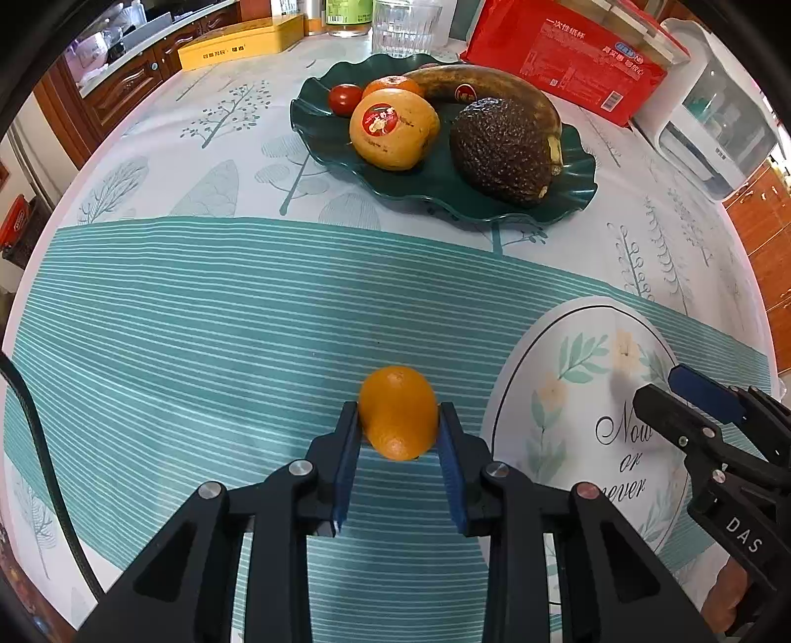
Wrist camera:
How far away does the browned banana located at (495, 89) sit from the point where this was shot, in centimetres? approx. 14.6 centimetres
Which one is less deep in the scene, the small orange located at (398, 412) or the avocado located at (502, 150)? the small orange
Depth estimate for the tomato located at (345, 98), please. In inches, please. approx. 6.8 inches
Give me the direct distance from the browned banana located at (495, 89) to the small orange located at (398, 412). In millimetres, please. approx. 207 millimetres
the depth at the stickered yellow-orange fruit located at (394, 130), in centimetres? approx. 13.5 centimetres
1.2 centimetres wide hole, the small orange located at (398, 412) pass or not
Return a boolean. false
